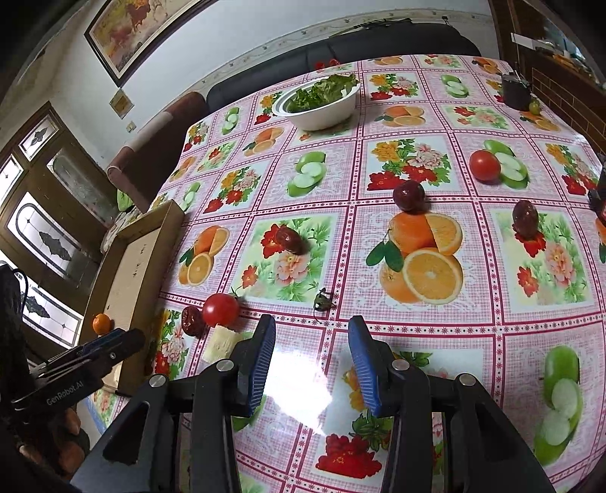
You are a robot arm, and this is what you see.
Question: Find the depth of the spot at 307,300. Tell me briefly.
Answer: Measured from the camera, the spot at 307,300 is 0.18m away.

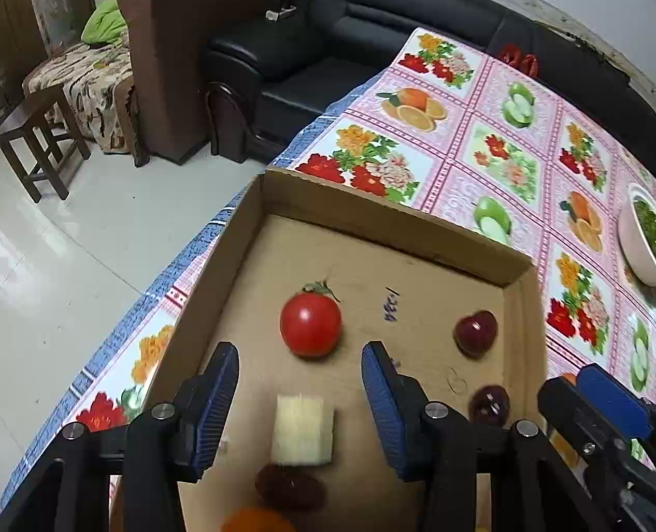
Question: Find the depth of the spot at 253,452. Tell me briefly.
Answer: Measured from the camera, the spot at 253,452 is 0.14m away.

